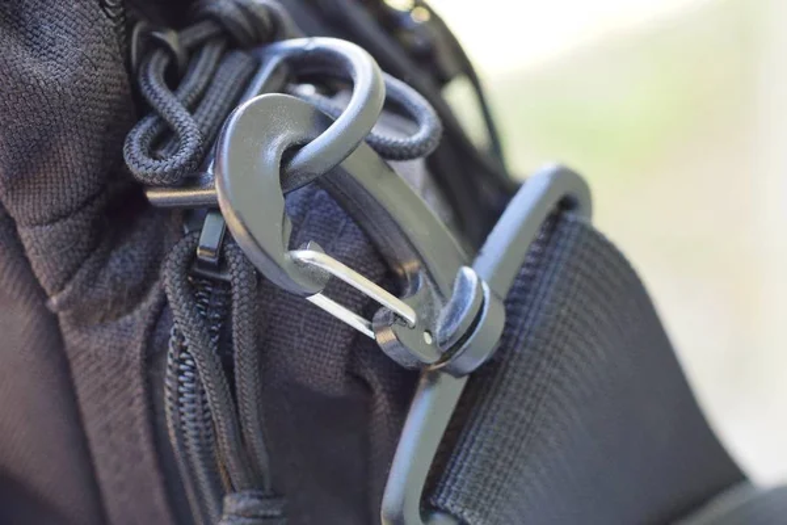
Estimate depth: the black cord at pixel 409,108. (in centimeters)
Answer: 25.4
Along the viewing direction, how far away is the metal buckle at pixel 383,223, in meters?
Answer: 0.238
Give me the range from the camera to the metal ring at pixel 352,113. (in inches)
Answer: 8.7
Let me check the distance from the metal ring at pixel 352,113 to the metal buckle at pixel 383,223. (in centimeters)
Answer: 2.4
